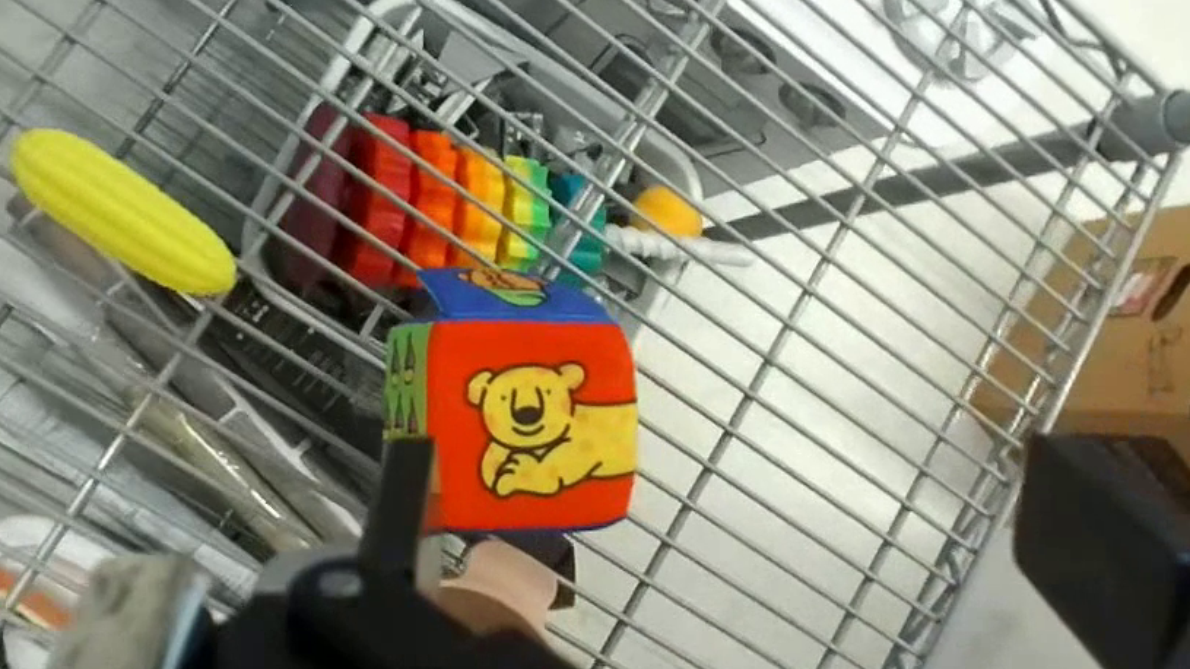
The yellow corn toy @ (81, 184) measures 0.03 m across.
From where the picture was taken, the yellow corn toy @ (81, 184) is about 0.39 m away.
